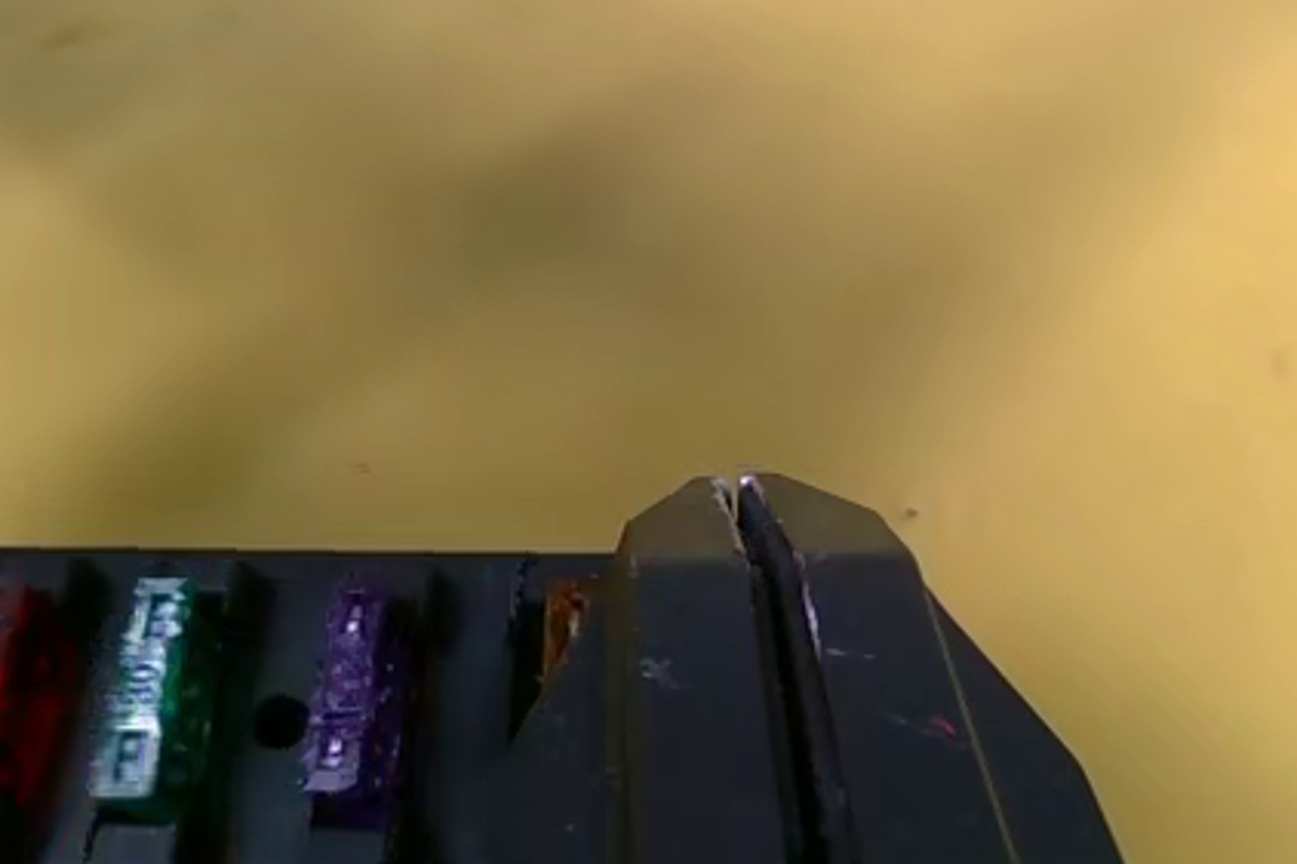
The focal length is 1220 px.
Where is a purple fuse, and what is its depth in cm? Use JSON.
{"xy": [354, 742], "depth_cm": 9.5}
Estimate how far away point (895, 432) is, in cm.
14.7
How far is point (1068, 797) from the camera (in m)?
0.063
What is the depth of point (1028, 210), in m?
0.168
